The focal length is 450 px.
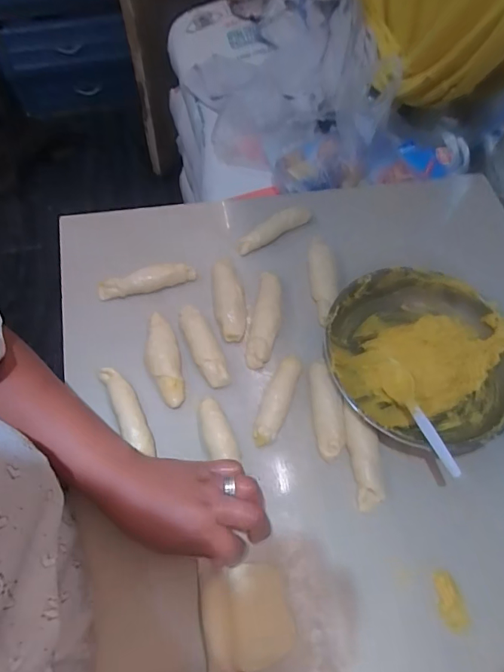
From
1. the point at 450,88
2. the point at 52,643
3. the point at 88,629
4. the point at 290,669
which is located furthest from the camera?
the point at 450,88

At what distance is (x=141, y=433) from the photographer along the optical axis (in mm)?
436

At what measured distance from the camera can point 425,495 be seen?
17.62 inches

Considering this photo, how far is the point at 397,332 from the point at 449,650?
0.298 meters

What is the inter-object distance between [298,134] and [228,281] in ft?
1.164

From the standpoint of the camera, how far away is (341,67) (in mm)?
813

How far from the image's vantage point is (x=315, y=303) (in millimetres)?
548

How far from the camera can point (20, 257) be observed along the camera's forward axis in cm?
176.3

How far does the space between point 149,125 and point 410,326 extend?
151.7cm

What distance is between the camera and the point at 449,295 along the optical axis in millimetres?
520

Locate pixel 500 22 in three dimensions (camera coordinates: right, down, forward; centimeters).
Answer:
(27.5, -34.7, 52.9)

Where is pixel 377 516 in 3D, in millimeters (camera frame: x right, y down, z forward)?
(119, 172, 426)

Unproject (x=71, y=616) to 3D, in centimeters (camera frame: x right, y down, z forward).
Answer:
(-13.3, 20.7, 32.0)

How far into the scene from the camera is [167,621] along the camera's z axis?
381 millimetres

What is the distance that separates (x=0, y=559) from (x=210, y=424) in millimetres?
227

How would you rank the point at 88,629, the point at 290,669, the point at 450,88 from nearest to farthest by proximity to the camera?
the point at 88,629, the point at 290,669, the point at 450,88

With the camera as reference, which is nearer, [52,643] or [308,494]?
[52,643]

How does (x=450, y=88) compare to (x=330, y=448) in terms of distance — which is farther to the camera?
(x=450, y=88)

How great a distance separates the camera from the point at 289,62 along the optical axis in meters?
0.854

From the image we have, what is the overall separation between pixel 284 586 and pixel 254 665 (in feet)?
0.210

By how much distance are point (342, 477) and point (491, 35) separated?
1.731 ft

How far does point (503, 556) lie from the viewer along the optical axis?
0.436 meters

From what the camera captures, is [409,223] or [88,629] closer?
[88,629]
